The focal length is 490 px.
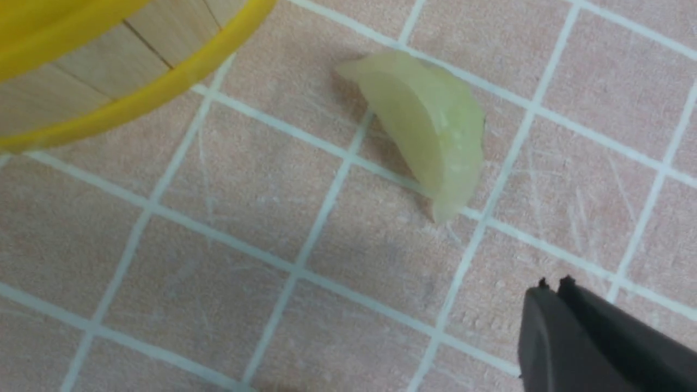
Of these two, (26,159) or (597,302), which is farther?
(26,159)

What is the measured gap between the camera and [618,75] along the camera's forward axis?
0.17 meters

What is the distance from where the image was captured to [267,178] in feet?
0.54

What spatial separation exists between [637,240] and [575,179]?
29 mm

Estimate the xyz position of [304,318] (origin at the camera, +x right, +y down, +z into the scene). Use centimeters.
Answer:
(-1.4, 3.8, 16.0)

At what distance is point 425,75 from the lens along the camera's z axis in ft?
0.54

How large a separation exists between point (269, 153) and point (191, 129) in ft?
0.09

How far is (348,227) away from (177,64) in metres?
0.07

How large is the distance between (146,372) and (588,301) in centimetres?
13.0

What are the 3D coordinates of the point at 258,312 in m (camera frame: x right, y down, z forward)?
(-0.029, 0.036, 0.160)

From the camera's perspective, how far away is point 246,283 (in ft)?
0.53

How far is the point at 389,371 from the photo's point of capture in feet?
0.53

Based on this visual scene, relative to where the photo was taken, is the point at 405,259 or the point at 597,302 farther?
the point at 405,259

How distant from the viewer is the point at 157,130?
162mm

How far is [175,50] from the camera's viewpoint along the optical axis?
139 millimetres

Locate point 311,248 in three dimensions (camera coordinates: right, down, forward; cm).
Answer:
(-1.2, 1.5, 16.2)

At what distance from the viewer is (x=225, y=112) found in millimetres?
164

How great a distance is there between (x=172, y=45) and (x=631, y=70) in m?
0.15

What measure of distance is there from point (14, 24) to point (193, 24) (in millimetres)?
46

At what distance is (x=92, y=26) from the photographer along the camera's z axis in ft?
0.35
